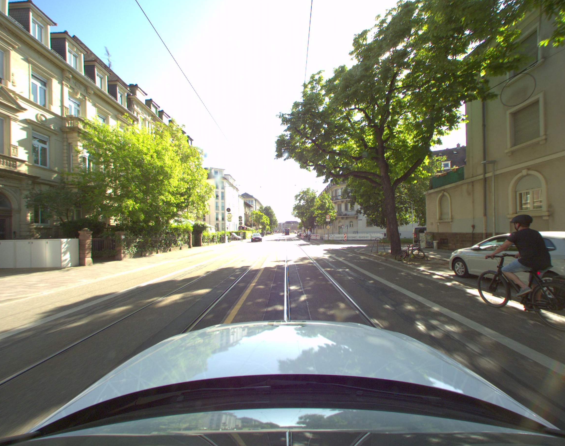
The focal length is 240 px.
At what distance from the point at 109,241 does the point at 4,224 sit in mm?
5127

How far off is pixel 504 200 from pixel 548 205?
1.96 m

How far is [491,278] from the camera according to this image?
477 centimetres

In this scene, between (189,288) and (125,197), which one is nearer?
(189,288)

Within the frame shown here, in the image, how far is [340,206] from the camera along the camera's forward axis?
4958 centimetres

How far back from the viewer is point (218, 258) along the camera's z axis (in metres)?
14.4

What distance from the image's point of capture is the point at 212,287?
263 inches

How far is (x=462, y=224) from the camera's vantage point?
13968mm

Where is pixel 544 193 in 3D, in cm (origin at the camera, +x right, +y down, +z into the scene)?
(1049, -117, 948)

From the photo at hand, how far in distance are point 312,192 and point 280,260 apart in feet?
141

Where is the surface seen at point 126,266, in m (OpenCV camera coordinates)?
(-7.61, 2.12, 11.50)

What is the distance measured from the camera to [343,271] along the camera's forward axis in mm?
9007

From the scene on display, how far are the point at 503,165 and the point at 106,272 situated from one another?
18638 mm

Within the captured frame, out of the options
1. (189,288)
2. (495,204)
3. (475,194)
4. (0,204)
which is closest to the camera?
(189,288)

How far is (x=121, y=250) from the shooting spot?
45.3 ft

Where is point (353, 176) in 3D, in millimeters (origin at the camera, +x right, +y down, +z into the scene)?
(4820, -3126, 16153)

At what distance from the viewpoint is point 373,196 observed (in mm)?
16995

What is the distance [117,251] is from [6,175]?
7098mm

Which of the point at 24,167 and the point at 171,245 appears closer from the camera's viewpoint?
the point at 24,167

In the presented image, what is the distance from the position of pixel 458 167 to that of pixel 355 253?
8215 mm

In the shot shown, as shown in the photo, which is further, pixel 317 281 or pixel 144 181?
pixel 144 181

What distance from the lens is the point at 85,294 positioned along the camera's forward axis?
6.22m

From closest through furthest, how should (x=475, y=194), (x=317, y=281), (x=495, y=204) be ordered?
(x=317, y=281) → (x=495, y=204) → (x=475, y=194)
